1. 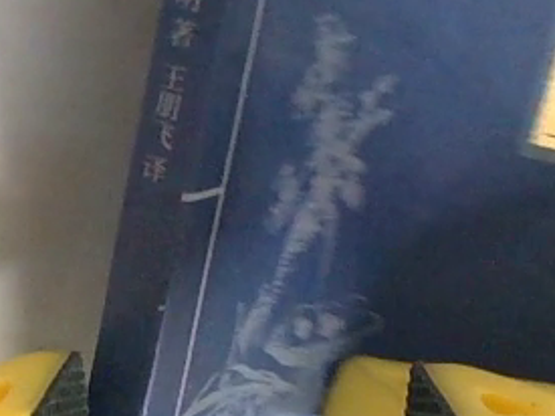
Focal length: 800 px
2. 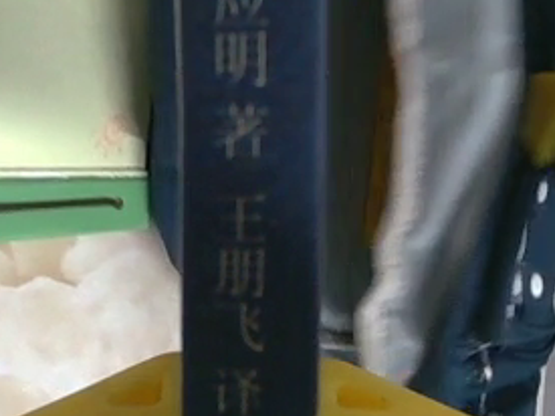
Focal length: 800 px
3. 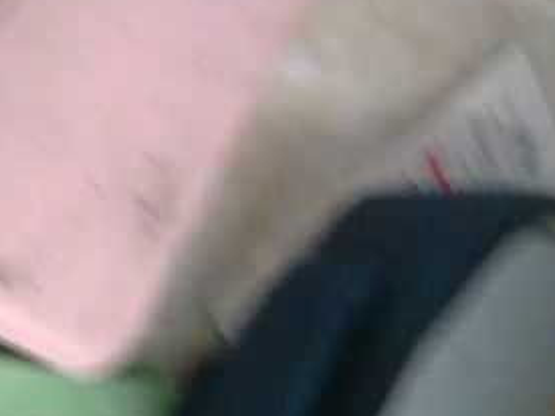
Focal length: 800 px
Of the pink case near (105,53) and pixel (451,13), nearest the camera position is the pink case near (105,53).
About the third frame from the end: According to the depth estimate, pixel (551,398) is 8.3 centimetres from the camera.
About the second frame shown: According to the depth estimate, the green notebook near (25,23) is 25.6 centimetres from the camera.
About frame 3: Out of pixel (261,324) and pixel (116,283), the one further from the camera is pixel (261,324).
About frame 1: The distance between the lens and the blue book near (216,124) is 9.2 centimetres.
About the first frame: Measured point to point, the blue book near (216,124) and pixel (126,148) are 2.8 centimetres apart.
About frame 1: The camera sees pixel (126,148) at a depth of 11.6 centimetres.
